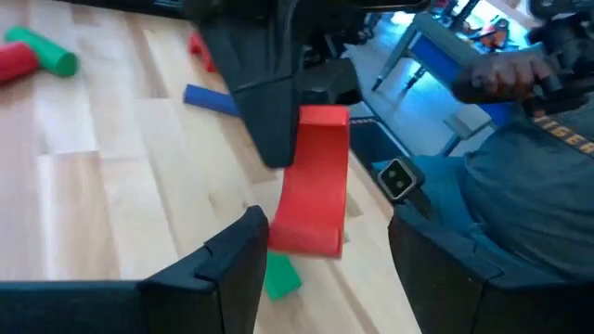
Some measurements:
**Question:** In a horizontally mirrored copy of this shot, the green bar block near x=58, y=60 sits on which side of the red arch block near x=308, y=223, right or left?
**Answer:** right

**Question:** If a crop box centered on the green bar block near x=58, y=60 were slid until it was centered on the red arch block near x=308, y=223, would it slide right or left?
**Answer:** right

